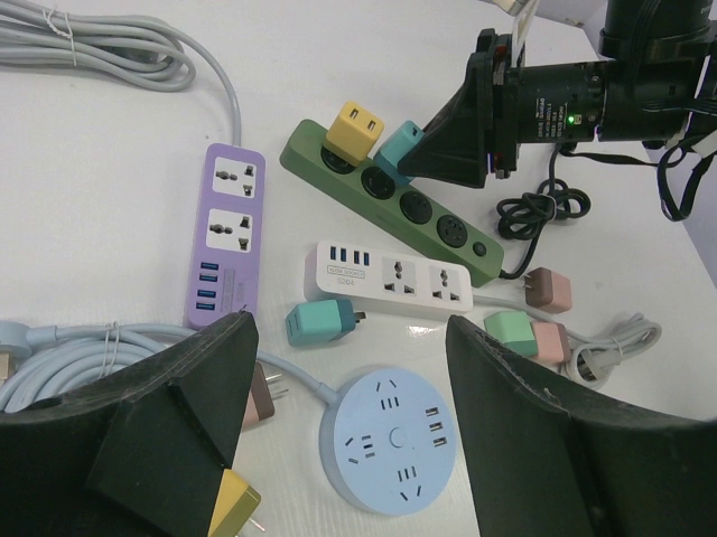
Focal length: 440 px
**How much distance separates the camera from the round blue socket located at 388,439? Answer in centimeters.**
33.3

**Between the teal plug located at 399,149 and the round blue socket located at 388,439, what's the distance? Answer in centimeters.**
24.1

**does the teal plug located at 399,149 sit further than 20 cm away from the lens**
yes

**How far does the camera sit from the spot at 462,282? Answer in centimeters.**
42.0

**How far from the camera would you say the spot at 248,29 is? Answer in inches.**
18.3

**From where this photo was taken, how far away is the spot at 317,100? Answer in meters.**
0.470

